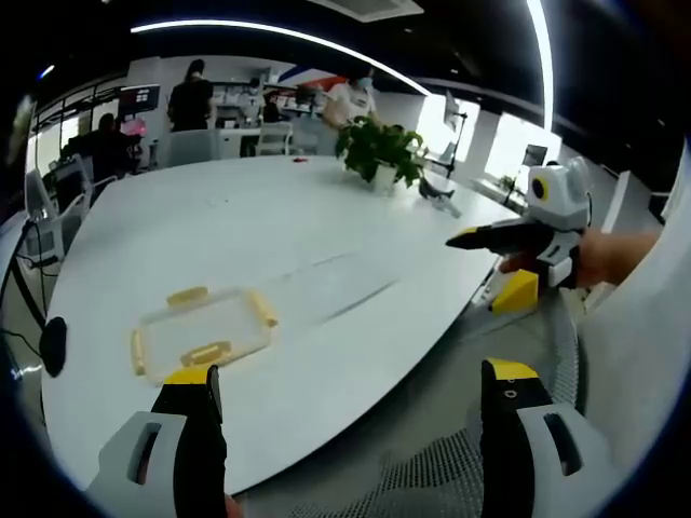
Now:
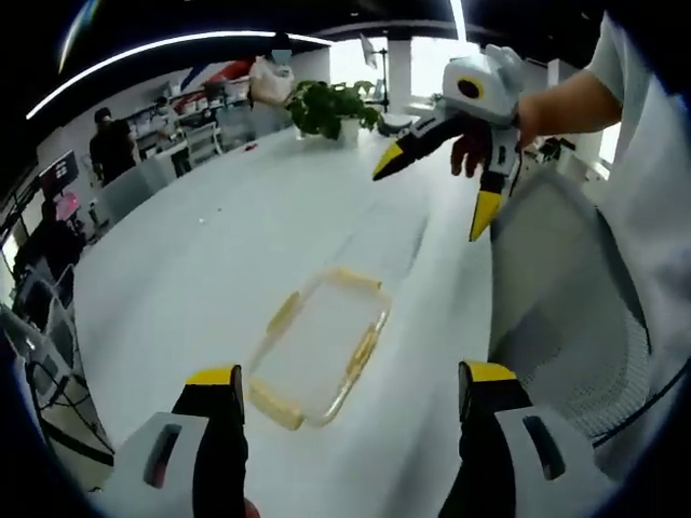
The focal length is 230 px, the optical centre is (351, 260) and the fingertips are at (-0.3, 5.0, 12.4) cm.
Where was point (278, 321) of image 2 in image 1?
[177, 300]
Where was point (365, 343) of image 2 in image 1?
[207, 351]
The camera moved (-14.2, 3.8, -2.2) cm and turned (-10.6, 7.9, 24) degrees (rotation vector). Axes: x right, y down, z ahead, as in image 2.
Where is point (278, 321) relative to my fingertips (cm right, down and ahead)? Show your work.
Same point in image 1: (177, 300)
Lens distortion: too large to triangulate
Estimated depth: about 24.1 cm
Right of the camera: about -8.2 cm
Down from the camera: about 6.8 cm
From the fingertips = (right, down, depth) - fingertips = (-8.2, 6.8, 24.1) - (-0.3, 5.0, 12.4) = (-7.9, 1.8, 11.7) cm
Between the fingers? no
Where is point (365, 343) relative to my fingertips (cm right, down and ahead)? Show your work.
Same point in image 1: (207, 351)
Lens distortion: too large to triangulate
Estimated depth: about 21.0 cm
Right of the camera: about 1.3 cm
Down from the camera: about 8.0 cm
From the fingertips = (right, down, depth) - fingertips = (1.3, 8.0, 21.0) - (-0.3, 5.0, 12.4) = (1.6, 3.0, 8.6) cm
Between the fingers? no
